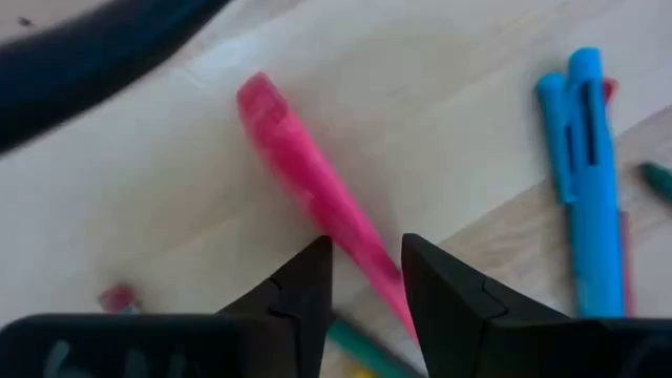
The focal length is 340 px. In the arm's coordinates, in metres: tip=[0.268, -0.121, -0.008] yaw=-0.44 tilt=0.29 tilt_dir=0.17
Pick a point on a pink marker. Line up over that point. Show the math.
Pink marker: at (316, 194)
Going straight down, the gripper lands at: (369, 251)
Error right in the image ~ -0.017 m
Error up in the image ~ 0.019 m
Image right, in the arm's axes = (cos(yaw), sin(yaw)) = (cos(-0.44), sin(-0.44)) = (0.905, -0.426)
Image up, in the arm's axes = (-sin(yaw), cos(yaw)) = (0.426, 0.905)
Move = error right * image right + error up * image up = -0.017 * (0.905, -0.426) + 0.019 * (0.426, 0.905) = (-0.007, 0.024) m
New position = tip + move = (0.268, -0.121) + (-0.007, 0.024) = (0.261, -0.097) m
Length of the move = sqrt((-0.007)**2 + 0.024**2) = 0.025 m
Already lined up (within 0.02 m)? 0.025 >= 0.02, so no
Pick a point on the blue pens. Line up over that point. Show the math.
Blue pens: at (583, 158)
Going straight down, the gripper lands at: (369, 251)
Error right in the image ~ 0.071 m
Error up in the image ~ 0.029 m
Image right, in the arm's axes = (cos(yaw), sin(yaw)) = (cos(-0.44), sin(-0.44)) = (0.905, -0.426)
Image up, in the arm's axes = (-sin(yaw), cos(yaw)) = (0.426, 0.905)
Move = error right * image right + error up * image up = 0.071 * (0.905, -0.426) + 0.029 * (0.426, 0.905) = (0.077, -0.004) m
New position = tip + move = (0.268, -0.121) + (0.077, -0.004) = (0.345, -0.125) m
Length of the move = sqrt(0.077**2 + (-0.004)**2) = 0.077 m
Already lined up (within 0.02 m)? 0.077 >= 0.02, so no
